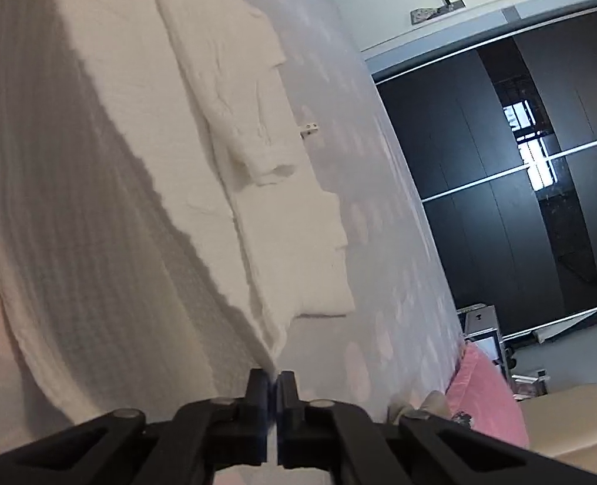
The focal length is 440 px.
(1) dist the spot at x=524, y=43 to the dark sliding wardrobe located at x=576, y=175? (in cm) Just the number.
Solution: 83
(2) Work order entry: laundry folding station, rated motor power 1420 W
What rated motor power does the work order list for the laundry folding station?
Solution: 1420 W
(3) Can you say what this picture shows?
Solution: My black gripper is pinching a piece of cream-colored fabric above a bed, with dark glossy wardrobe doors in the background.
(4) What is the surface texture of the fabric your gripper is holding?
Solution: It has a crinkled, finely ribbed texture.
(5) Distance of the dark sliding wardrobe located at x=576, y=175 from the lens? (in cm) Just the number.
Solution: 220
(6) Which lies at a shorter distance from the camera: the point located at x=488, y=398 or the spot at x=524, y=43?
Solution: point located at x=488, y=398
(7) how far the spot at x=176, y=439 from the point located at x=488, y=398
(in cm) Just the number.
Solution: 108
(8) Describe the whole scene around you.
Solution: I am in what looks like a bedroom, seen at a tilt, with my gripper holding a pale, crinkled cloth over a bed. More off-white fabric lies on a light grey patterned cover, and there is a pink cushion-like item toward the right. Behind the bed are dark, shiny panels that reflect a bright window.
